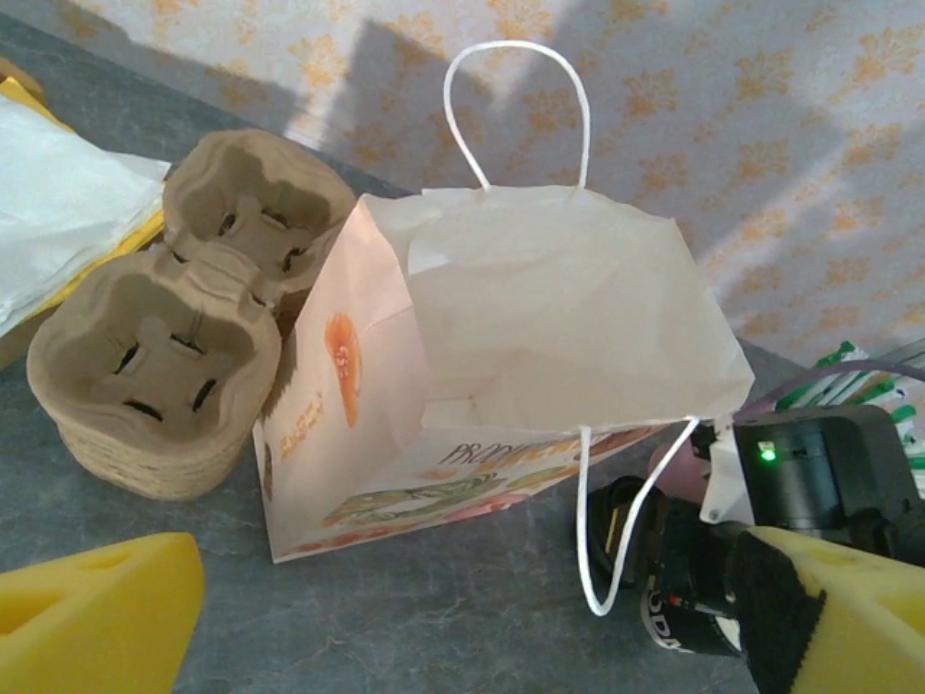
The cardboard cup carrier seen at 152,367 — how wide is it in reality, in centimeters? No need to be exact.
10
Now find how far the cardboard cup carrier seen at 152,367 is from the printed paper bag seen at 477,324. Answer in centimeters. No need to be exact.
21
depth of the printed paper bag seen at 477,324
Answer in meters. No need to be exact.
0.41
